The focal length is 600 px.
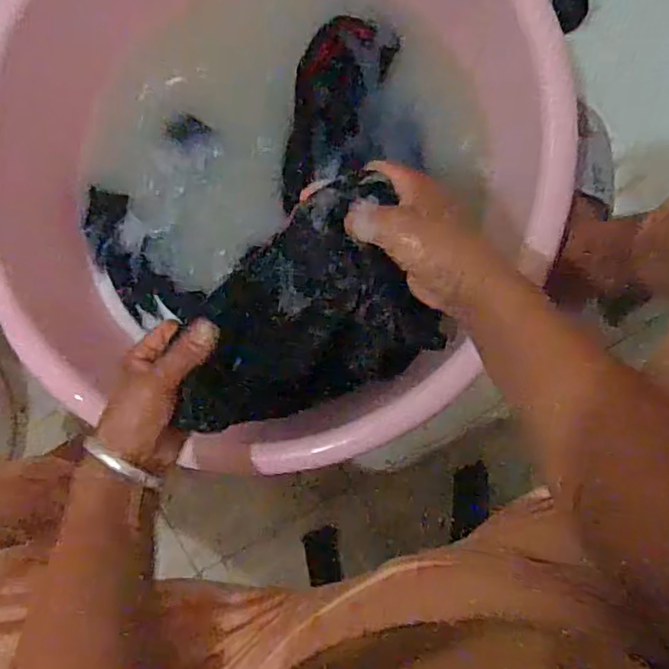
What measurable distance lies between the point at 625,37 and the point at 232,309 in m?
0.754

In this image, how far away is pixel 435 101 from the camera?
0.645 m

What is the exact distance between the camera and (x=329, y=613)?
368 mm

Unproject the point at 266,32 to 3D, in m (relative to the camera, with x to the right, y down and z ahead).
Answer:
(-0.078, -0.342, 0.685)

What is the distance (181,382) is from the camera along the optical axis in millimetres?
428

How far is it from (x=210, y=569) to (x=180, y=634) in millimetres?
410

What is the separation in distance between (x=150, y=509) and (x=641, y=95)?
2.841ft

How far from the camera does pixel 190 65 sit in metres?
0.691

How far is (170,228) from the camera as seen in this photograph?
72.9 cm

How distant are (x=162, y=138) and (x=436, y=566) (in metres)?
0.575

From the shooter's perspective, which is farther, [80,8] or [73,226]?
[73,226]

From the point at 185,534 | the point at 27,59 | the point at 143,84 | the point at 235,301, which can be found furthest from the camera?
the point at 185,534

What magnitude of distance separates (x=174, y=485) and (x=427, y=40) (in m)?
0.615

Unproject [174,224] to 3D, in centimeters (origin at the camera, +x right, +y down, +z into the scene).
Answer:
(-19.6, -13.4, 73.0)

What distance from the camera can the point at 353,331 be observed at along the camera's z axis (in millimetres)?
480

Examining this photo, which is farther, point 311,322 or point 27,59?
point 27,59

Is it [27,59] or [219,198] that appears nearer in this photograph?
[27,59]

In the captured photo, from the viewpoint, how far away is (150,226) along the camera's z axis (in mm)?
722

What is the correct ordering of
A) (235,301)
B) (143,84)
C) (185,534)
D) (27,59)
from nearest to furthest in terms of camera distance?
(235,301) → (27,59) → (143,84) → (185,534)

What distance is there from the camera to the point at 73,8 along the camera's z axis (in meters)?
0.617

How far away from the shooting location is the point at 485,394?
713mm

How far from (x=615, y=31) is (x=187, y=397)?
32.03 inches

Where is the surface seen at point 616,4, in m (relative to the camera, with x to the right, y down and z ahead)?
(0.391, -0.457, 0.849)
